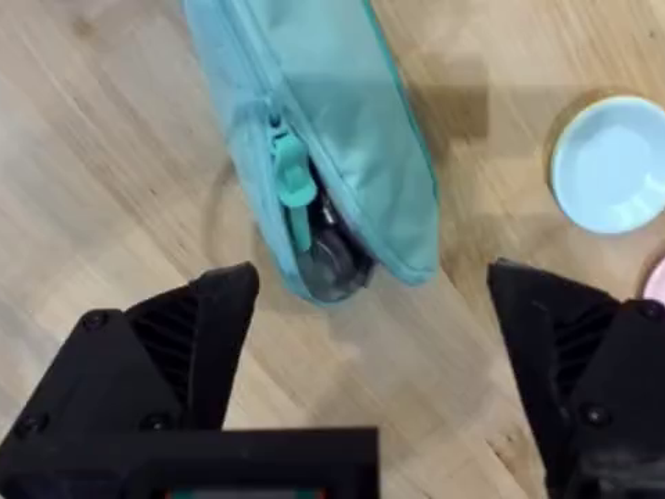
Give me the depth of the bag at pixel column 323, row 112.
a) 13.2cm
b) 21.2cm
c) 34.1cm
b
What's the distance to point column 205, row 241 from the camera position?
a) 48.1cm
b) 32.0cm
b
Is it the case that the light-blue dish at pixel column 617, row 164 is closer to the camera than point column 352, row 196?
a) Yes
b) No
b
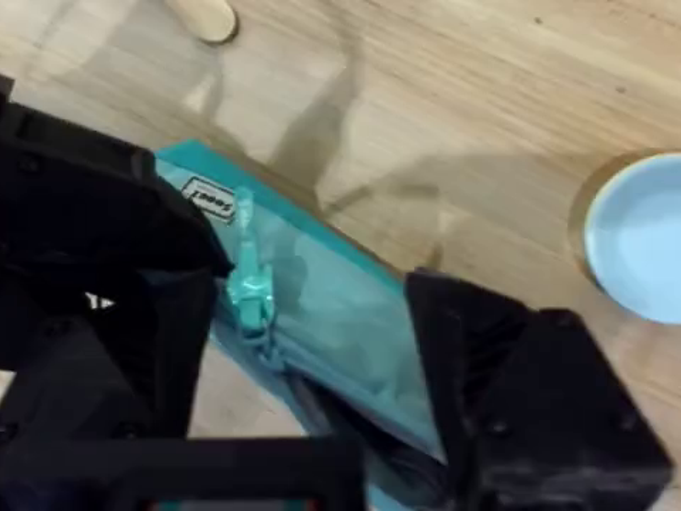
Give me the depth of the light-blue dish at pixel column 678, row 233.
a) 26.1cm
b) 17.3cm
a
What's the distance to the bag at pixel column 342, row 327 from the camera position?
a) 21.8cm
b) 13.6cm
c) 34.9cm
a
Is it the case that point column 353, row 327 is closer to the camera than point column 358, row 196?
a) Yes
b) No
a
